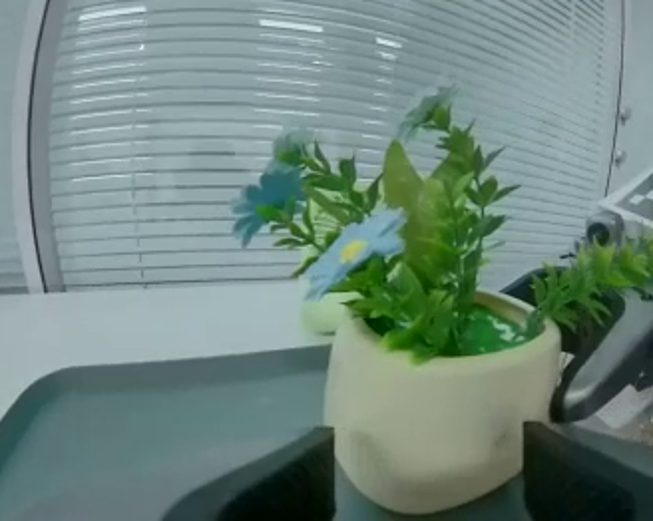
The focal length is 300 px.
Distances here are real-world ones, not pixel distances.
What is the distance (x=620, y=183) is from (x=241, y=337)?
2.460 ft

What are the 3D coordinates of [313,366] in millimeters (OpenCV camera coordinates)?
(-11, 75, 210)

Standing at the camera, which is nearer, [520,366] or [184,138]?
[520,366]

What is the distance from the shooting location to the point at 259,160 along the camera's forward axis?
0.429 metres

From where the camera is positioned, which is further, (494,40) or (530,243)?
(530,243)

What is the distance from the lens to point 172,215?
0.446 metres

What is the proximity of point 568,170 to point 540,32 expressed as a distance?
0.265 m

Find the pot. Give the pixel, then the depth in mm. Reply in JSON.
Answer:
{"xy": [438, 416], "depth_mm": 88}

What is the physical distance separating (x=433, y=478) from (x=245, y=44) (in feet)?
1.667

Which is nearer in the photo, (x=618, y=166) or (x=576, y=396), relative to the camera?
(x=576, y=396)

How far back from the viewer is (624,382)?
0.090m

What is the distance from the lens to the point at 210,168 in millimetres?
430

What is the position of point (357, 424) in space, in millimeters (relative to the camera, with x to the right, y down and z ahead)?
(9, 65, 109)

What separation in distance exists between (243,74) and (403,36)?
9.10 inches

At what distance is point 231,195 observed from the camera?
0.439 metres

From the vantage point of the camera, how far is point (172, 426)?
0.165 m

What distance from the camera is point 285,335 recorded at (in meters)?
0.305

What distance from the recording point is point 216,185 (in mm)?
436
